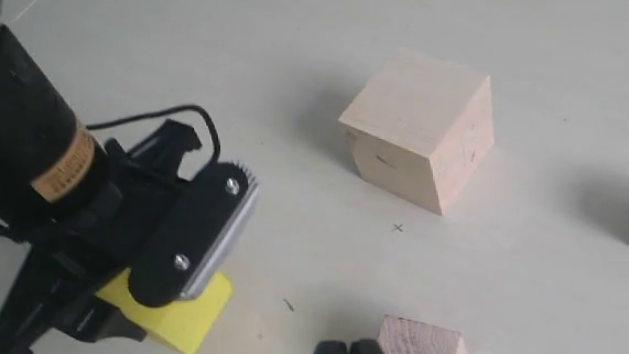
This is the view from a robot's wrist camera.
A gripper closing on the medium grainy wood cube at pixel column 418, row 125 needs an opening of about 4.3 inches.
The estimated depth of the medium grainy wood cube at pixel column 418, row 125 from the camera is 14.8 inches.
